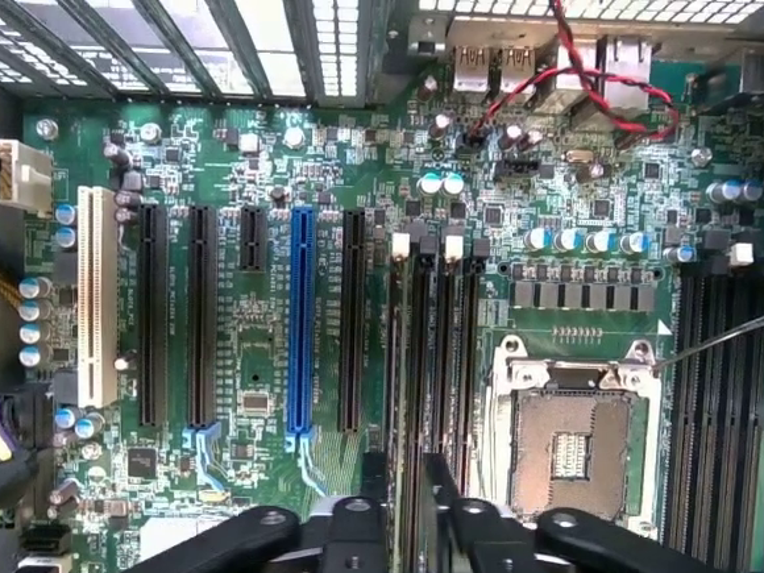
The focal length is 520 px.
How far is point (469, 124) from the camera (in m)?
0.21
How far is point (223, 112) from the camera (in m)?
0.21
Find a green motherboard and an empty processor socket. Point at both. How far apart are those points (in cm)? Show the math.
Green motherboard: at (248, 343), depth ≈ 21.7 cm
Empty processor socket: at (574, 441), depth ≈ 22.1 cm
Offset across the image ≈ 14.5 cm
Depth offset = 22.1 - 21.7 = 0.4 cm
Straight-line distance = √(offset across the image² + depth offset²) = √(14.5² + 0.4²) = 14.5 cm
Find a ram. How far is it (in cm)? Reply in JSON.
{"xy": [414, 555], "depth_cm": 22.1}
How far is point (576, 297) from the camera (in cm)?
21.3
